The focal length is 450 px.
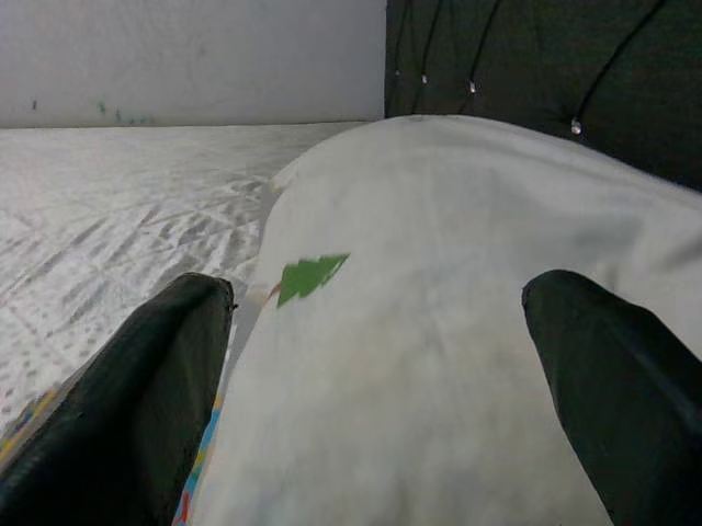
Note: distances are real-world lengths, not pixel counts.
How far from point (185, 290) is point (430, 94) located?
2.819ft

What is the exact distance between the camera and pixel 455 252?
212 mm

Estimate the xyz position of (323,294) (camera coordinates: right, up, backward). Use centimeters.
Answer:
(-1.5, -1.7, -22.5)

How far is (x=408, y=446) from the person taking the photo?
0.155m

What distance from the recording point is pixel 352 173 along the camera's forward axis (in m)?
0.333

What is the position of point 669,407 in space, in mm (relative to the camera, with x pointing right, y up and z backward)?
(44, -20, -61)

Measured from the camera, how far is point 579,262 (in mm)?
190

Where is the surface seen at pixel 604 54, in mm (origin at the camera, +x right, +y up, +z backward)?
(218, 178, -383)

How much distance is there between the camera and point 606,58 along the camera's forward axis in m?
0.382

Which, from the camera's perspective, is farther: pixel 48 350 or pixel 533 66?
pixel 533 66

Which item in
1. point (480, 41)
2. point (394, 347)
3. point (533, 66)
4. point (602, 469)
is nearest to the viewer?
point (602, 469)

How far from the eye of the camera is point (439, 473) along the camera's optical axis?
14.9 cm

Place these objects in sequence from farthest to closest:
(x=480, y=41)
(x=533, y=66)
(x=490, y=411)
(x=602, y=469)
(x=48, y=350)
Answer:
(x=480, y=41), (x=533, y=66), (x=48, y=350), (x=490, y=411), (x=602, y=469)

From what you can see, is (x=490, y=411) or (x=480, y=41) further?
(x=480, y=41)

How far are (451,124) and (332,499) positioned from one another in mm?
319

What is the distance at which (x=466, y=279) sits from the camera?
0.646ft

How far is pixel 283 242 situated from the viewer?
30.1 centimetres

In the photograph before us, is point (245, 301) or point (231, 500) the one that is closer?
point (231, 500)

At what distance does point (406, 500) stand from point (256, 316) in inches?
5.61

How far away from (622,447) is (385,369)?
0.110 meters

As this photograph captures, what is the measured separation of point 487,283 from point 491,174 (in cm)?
10.1

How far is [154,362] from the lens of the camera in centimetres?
6.4

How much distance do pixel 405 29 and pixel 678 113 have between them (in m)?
0.824
